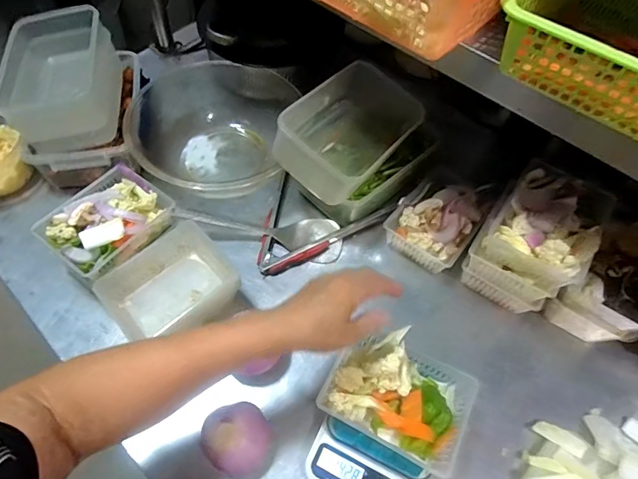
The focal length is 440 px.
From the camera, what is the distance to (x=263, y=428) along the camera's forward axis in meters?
0.52

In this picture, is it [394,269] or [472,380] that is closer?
[472,380]

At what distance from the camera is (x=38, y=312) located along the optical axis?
0.62 m

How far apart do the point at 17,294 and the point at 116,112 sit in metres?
0.33

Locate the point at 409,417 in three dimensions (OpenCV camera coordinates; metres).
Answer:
(0.099, 0.196, 0.495)

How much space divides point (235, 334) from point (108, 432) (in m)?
0.13

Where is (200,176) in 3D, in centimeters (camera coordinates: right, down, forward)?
(-20.8, -11.1, 75.3)

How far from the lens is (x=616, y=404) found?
0.64 meters

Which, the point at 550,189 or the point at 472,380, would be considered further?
the point at 550,189

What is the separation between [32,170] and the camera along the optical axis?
709 millimetres

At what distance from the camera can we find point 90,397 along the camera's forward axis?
0.33 metres

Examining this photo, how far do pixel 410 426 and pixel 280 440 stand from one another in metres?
0.17

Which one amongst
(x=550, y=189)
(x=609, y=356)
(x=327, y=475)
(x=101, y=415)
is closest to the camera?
(x=101, y=415)

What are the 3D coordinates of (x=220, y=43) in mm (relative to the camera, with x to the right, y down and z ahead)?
(-179, -354, 777)

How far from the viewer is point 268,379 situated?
0.58m

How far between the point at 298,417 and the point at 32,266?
1.533ft

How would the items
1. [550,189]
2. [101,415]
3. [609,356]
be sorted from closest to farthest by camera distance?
1. [101,415]
2. [550,189]
3. [609,356]

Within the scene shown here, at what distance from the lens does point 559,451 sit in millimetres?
558

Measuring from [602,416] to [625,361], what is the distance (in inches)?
4.23

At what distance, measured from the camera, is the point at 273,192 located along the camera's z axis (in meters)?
0.74

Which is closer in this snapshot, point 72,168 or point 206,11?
point 72,168

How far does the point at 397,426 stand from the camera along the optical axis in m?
0.49

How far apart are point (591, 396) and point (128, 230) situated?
672 millimetres
